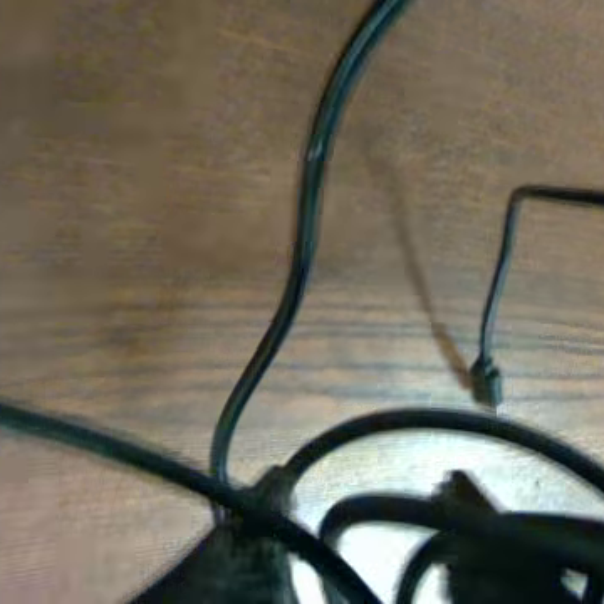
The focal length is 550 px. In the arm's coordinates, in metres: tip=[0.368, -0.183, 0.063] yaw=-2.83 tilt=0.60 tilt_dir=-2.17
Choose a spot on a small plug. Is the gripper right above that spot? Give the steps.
Small plug: at (487, 386)
Where the gripper would land: (257, 395)
Error right in the picture ≈ 0.086 m
Error up in the picture ≈ -0.007 m
Picture right, in the arm's axes = (cos(yaw), sin(yaw)) = (cos(-2.83), sin(-2.83)) = (-0.952, -0.307)
Picture up, in the arm's axes = (-sin(yaw), cos(yaw)) = (0.307, -0.952)
Move = error right × picture right + error up × picture up = 0.086 × (-0.952, -0.307) + (-0.007) × (0.307, -0.952) = (-0.084, -0.020) m
Goal = tip + move = (0.368, -0.183) + (-0.084, -0.020) = (0.284, -0.203) m
Length of the move = √((-0.084)² + (-0.020)²) = 0.086 m
Lined up (within 0.02 m)? 0.086 ≥ 0.02, so no
